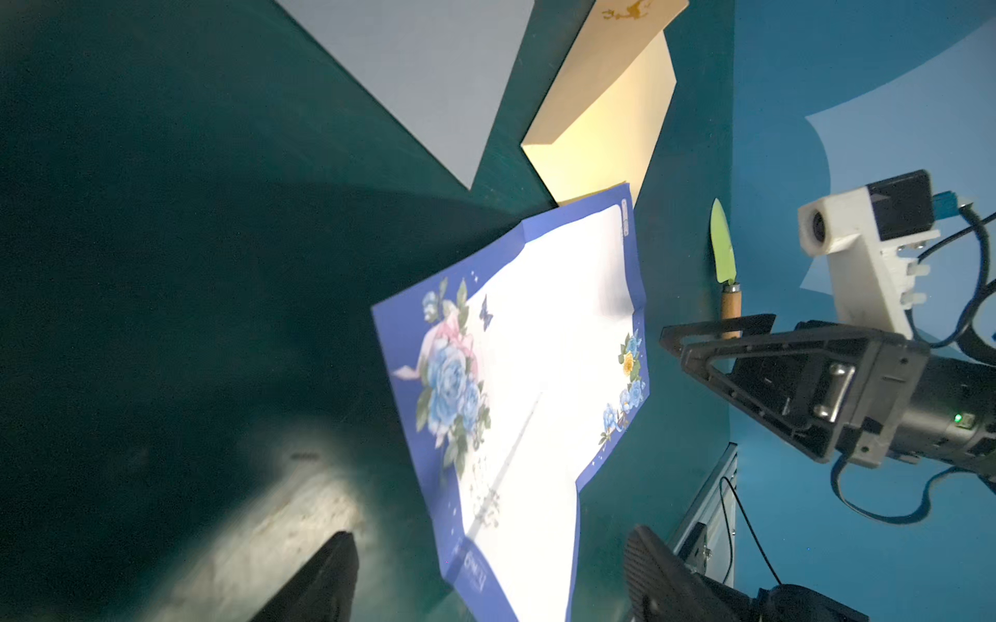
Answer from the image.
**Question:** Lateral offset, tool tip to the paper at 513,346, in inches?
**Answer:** 0.4 in to the right

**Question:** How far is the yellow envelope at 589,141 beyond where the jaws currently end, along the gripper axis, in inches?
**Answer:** 7.4 in

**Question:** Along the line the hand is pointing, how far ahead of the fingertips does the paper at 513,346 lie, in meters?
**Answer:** 0.097 m

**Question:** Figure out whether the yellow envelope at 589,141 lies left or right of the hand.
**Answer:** right

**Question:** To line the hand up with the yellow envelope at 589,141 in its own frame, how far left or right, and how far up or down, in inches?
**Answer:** 2.5 in to the right, 3.5 in up

